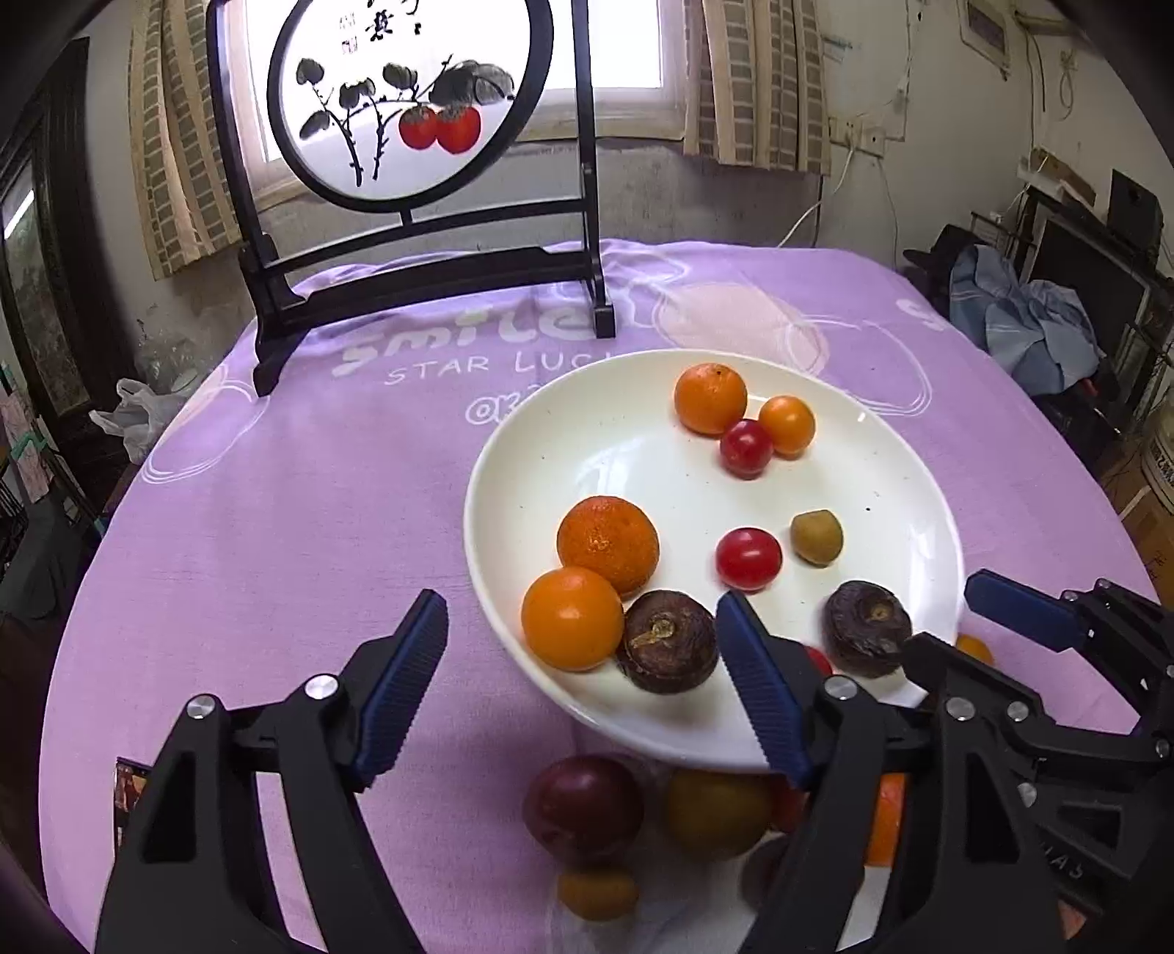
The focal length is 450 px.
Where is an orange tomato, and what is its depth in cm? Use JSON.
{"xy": [572, 614], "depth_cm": 15.0}
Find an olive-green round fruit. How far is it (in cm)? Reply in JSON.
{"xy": [817, 534], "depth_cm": 19.1}
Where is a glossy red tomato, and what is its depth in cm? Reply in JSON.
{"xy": [748, 555], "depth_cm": 18.3}
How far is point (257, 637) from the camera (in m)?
0.187
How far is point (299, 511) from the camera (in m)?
0.248
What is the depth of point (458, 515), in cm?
24.3
